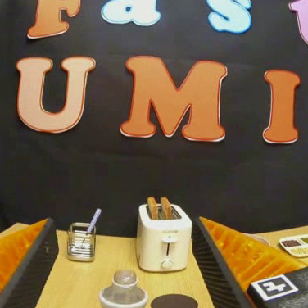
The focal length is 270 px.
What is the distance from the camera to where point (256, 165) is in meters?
0.894

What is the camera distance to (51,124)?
860 mm

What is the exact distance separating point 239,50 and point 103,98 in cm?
53.4

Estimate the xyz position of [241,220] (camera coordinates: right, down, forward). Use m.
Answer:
(0.312, 0.281, 0.903)

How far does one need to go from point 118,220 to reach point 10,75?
72.4 centimetres

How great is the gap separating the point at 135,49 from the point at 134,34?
2.84 inches

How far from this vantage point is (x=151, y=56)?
86.0cm

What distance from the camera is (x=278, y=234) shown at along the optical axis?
86.7 centimetres

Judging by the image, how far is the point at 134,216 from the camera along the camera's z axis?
0.880 metres

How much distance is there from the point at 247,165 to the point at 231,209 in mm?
180

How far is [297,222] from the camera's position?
92.0 cm

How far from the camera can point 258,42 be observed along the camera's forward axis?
34.95 inches

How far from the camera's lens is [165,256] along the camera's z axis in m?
0.603

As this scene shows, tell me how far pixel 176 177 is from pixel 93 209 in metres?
0.302

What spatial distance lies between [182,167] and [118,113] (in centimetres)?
29.0

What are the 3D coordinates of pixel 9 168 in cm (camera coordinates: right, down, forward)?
(-52.0, 7.6, 87.9)

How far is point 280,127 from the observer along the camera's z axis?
895 mm

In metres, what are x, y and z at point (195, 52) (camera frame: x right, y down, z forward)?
(0.152, -0.400, 0.871)
